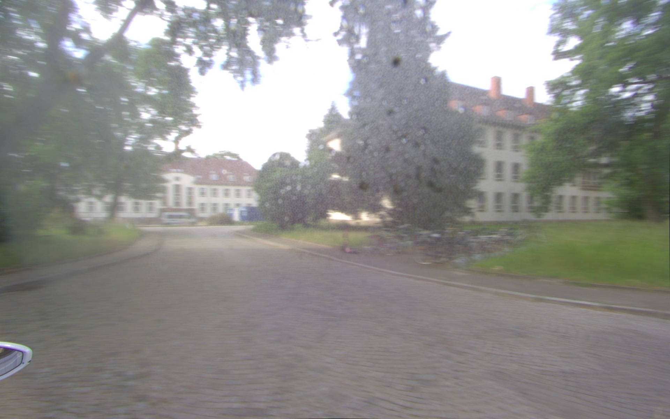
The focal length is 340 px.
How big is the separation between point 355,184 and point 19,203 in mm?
16958

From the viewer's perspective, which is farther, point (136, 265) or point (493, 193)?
point (493, 193)

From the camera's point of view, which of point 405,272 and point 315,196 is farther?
point 315,196

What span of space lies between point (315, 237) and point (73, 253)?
38.3 ft

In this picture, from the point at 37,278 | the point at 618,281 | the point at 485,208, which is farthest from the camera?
the point at 485,208

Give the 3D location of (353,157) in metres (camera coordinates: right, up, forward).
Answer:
(1.10, 3.48, 21.13)

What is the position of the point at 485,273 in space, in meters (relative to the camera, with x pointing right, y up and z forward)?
(4.05, -1.51, 9.27)

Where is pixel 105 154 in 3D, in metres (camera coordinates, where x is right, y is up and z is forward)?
(-11.30, 2.88, 16.80)

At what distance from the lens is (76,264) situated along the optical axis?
10828mm

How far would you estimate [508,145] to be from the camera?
133 ft

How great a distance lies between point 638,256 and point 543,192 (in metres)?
21.2

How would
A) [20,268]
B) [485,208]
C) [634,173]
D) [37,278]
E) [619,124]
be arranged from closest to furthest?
[37,278]
[20,268]
[619,124]
[634,173]
[485,208]

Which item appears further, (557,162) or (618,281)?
(557,162)

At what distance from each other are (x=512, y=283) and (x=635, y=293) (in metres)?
2.25

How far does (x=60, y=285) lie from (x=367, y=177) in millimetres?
14769

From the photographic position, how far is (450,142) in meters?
23.5

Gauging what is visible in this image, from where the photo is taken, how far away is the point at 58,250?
41.4 feet

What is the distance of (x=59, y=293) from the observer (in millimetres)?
7180

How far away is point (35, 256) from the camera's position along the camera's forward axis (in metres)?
11.2

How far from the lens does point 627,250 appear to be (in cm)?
935

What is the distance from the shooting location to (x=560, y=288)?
7.58 meters

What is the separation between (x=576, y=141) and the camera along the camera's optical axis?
24.8m

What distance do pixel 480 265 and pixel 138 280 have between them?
9.05m
